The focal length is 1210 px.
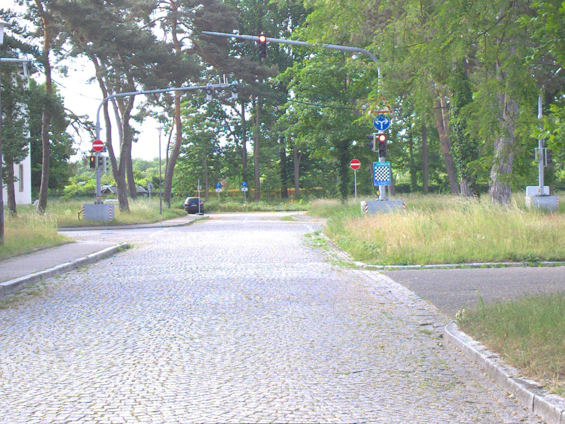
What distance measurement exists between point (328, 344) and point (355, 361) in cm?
128

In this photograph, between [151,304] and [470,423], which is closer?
[470,423]

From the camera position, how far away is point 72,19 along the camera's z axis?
67.9 metres

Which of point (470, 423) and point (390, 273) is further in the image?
point (390, 273)

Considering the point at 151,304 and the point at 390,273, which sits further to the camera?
the point at 390,273

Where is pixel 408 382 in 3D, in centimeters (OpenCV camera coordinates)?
(102, 137, 984)

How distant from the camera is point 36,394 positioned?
9.29m

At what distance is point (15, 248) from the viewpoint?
27710mm

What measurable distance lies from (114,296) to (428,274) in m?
6.75

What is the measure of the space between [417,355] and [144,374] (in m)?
2.82

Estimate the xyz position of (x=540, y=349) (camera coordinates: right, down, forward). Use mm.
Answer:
(2199, 1169, 10365)

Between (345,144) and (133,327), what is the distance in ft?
199

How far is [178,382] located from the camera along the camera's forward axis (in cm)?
971

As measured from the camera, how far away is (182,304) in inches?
634

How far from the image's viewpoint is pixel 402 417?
8.43m

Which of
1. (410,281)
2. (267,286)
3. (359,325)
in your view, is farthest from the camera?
(410,281)

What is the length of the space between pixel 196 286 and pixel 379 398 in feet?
34.9

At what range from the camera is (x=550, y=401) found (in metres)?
8.56

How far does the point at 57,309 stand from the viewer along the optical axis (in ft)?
53.6

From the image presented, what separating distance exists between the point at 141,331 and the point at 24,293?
22.1 ft

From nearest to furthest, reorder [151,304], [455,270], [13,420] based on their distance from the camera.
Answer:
[13,420] → [151,304] → [455,270]

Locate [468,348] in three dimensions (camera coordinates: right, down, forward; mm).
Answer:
(1828, 1331, 11954)

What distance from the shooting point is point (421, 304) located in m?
16.8
